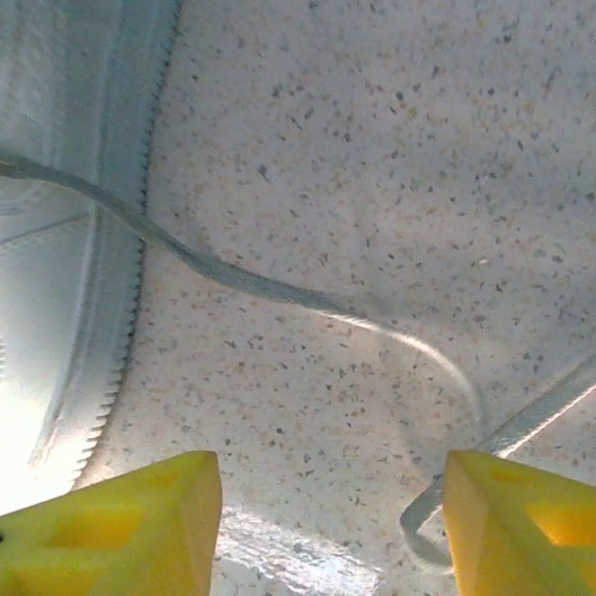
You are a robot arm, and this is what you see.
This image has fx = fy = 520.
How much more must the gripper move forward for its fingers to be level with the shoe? 9.4cm forward.
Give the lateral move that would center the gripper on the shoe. Roughly 8.5cm to the left.
